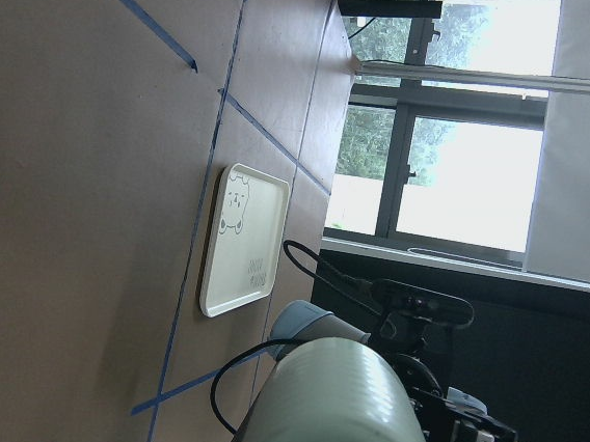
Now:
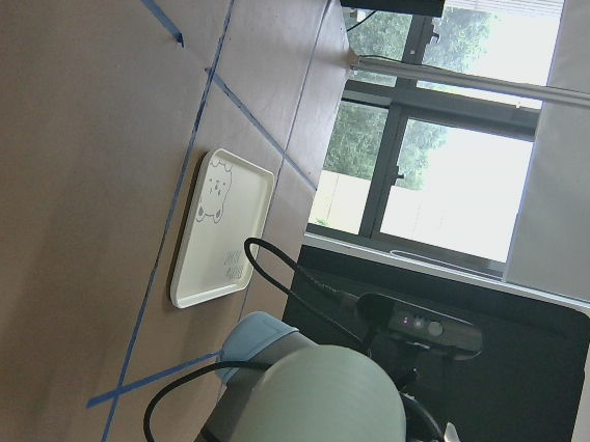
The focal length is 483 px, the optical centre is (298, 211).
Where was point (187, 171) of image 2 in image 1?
[208, 187]
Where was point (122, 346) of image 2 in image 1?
[159, 356]
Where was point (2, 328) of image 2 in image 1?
[55, 344]
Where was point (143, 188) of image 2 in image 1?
[169, 206]
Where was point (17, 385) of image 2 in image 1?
[69, 396]
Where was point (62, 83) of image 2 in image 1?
[94, 117]
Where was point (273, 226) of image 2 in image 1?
[291, 233]
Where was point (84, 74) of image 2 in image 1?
[112, 107]
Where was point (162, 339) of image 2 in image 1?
[195, 348]
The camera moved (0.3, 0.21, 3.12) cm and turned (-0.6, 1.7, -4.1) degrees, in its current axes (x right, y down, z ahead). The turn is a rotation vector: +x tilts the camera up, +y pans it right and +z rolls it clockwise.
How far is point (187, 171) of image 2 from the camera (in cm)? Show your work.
In image 1: (208, 187)
Lens distortion: small
With the camera's turn undone = (208, 187) rotated by (0.6, -1.7, 4.1) degrees = (195, 175)
Shift in x = 195 - 187 = 8 px, too small to triangulate
Depth ≈ 60.4 cm
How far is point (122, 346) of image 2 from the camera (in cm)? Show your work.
In image 1: (159, 356)
Lens distortion: small
With the camera's turn undone = (159, 356) rotated by (0.6, -1.7, 4.1) degrees = (134, 341)
Shift in x = 134 - 122 = 12 px
Pixels from centre = 134 - 298 = -164 px
Depth = (focal length * move right - pixels from centre * move ahead) / shift = (483 * 0.3 - (-164) * 3.12) / 12 = (144.9 - (-511.68)) / 12 = 656.58 / 12 = 54.7 cm
